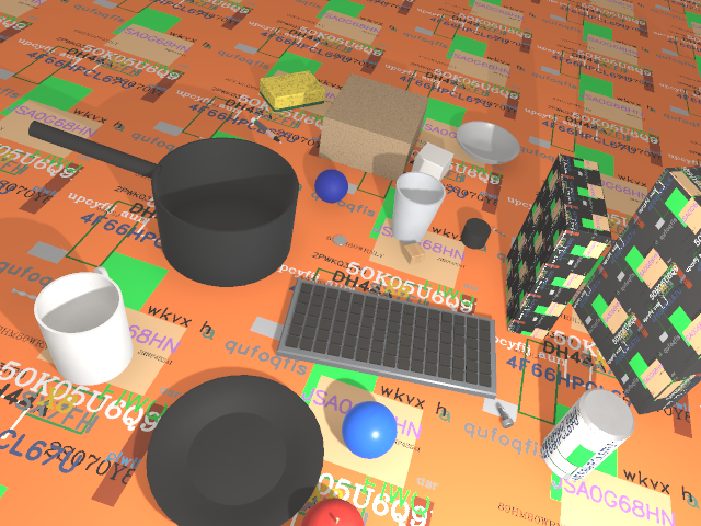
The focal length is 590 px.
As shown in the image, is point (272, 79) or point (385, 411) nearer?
point (385, 411)

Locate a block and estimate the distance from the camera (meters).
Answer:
(413, 253), 0.931 meters

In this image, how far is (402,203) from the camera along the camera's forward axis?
0.907 metres

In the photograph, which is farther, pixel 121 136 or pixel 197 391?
pixel 121 136

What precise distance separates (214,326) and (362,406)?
24.4cm

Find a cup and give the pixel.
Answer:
(411, 213)

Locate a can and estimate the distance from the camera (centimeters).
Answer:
[587,434], 65.7 centimeters

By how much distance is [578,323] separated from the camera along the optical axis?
909 millimetres

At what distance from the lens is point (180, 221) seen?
77.3 cm

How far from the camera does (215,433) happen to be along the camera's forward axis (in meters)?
0.706

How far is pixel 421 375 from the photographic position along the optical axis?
789mm

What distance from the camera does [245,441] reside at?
0.705 metres

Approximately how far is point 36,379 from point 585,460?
66.0 centimetres

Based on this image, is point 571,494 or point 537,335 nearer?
point 571,494

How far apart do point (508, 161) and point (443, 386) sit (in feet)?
1.853

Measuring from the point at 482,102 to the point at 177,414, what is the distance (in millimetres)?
946

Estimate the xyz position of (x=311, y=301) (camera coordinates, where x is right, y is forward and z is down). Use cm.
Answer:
(-5.5, 84.1, 5.5)

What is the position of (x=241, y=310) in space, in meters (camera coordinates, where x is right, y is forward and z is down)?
(-0.152, 0.834, 0.067)

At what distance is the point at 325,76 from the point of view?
1.276 metres

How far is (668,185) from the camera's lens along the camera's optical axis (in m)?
0.722
